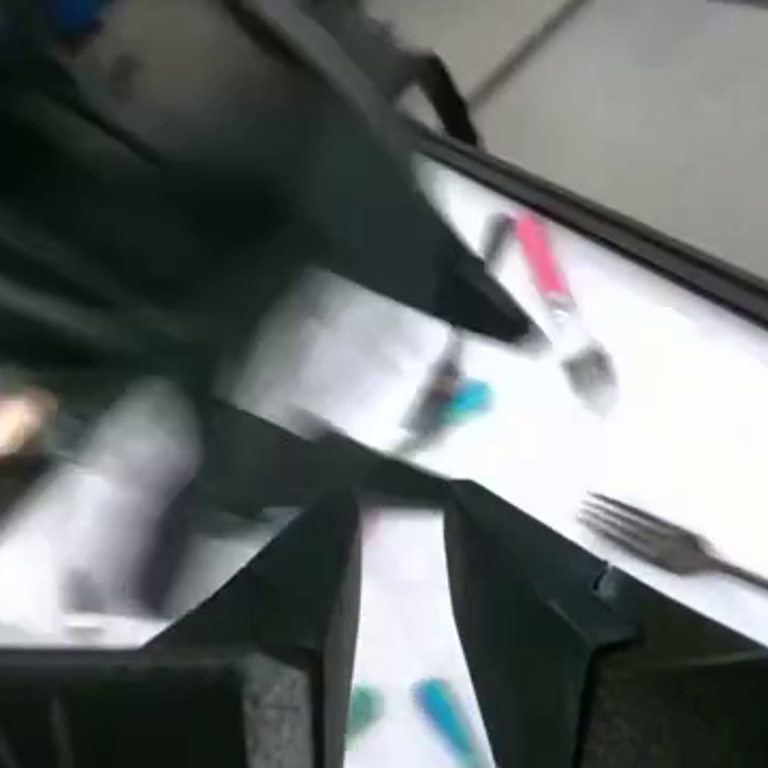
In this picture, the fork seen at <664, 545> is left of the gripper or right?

Right.

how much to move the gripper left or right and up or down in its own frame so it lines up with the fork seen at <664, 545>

Right by 17.2 cm, down by 15.8 cm.

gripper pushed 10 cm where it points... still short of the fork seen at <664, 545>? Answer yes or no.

Yes.

